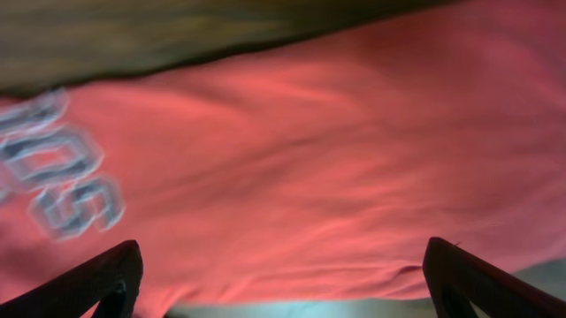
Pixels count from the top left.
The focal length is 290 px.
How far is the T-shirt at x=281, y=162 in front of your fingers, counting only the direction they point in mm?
92 millimeters more.
